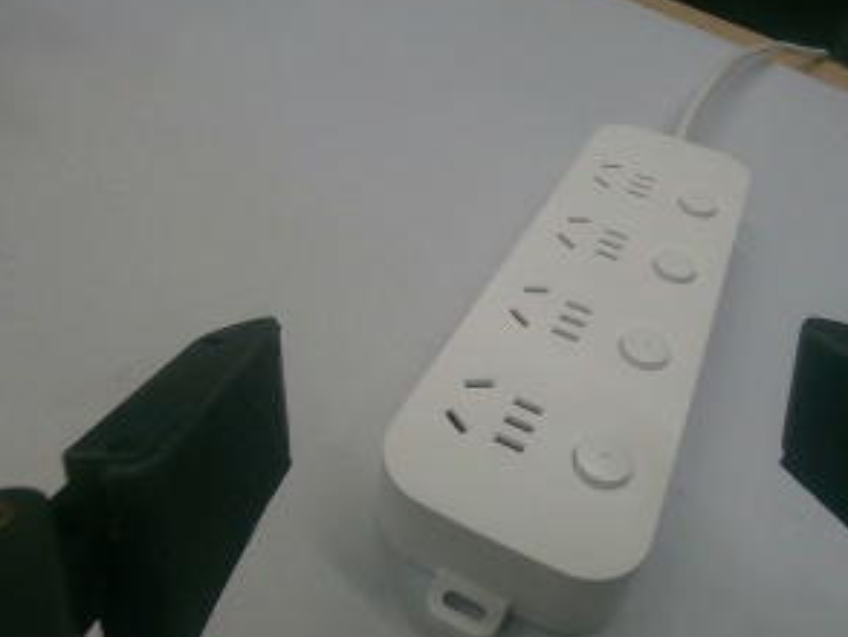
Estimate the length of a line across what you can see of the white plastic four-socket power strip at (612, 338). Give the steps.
Physical size ≈ 6.6 cm
Opposite edges: (476, 301), (699, 362)
Apparent size = √((699 - 476)² + (362 - 301)²) = 231 px
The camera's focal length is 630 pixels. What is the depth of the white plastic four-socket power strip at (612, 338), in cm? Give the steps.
Distance from the camera = focal length · physical size / apparent size = 630 · 6.6 / 231 = 18.0 cm
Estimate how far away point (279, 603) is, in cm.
15.1
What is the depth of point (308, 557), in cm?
16.0
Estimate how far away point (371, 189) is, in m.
0.275
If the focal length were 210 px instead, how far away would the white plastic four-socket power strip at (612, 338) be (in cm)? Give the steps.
Distance from the camera = focal length · physical size / apparent size = 210 · 6.6 / 231 = 6.0 cm
